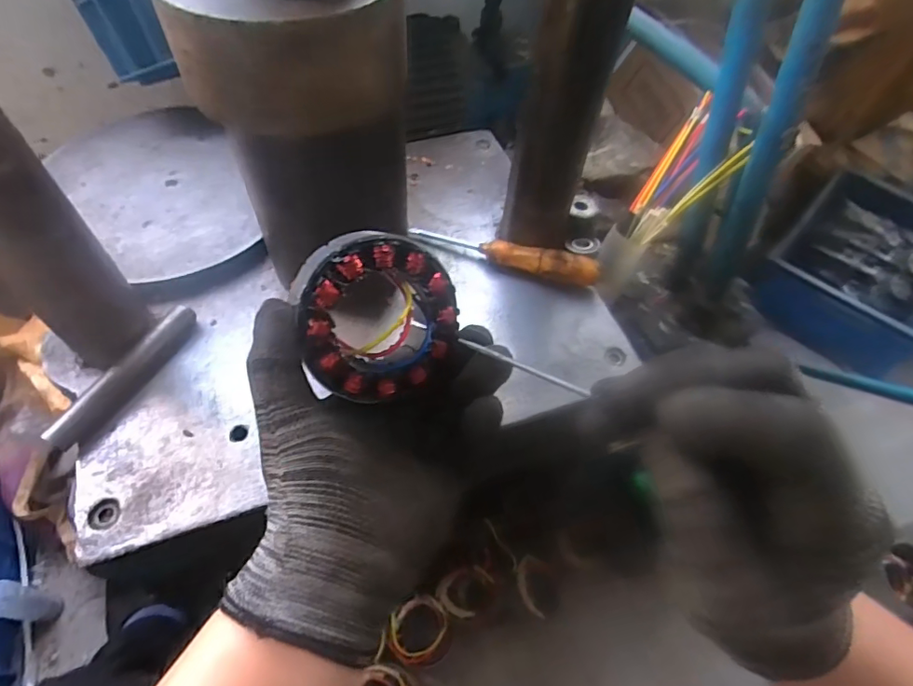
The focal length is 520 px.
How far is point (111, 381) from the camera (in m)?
0.411
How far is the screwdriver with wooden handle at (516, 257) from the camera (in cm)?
51.5
